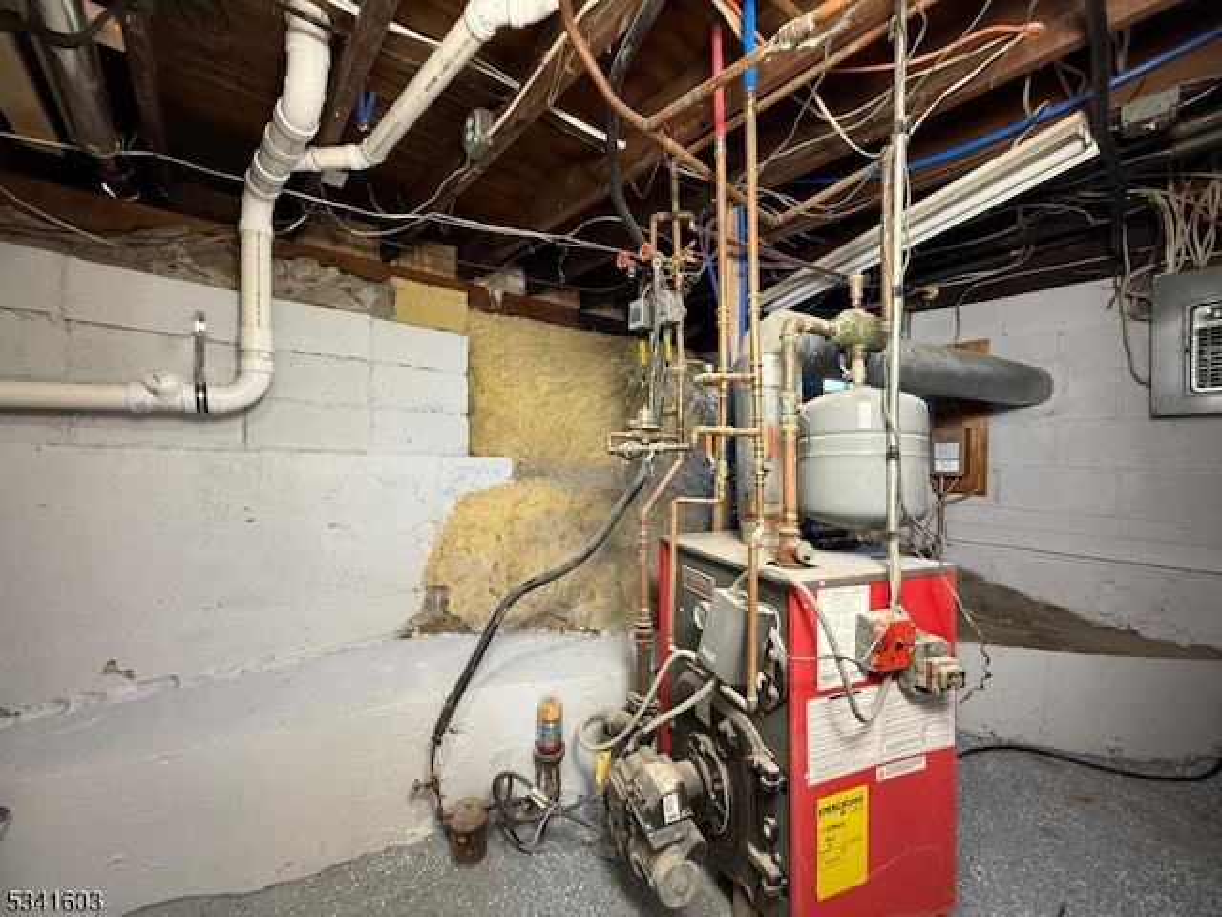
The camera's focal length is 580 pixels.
check: width of the gray electrical box near (x=730, y=635) < 0.048 metres? Write 1 for yes and 0 for no.
=> 0
Which is nearer to us in this shot, the black cable near (x=506, y=610) or the gray electrical box near (x=730, y=635)?
=> The gray electrical box sits closer.
What is the distance between the camera and the copper pipe near (x=755, y=394)?
=> Looks like 1.06 metres.
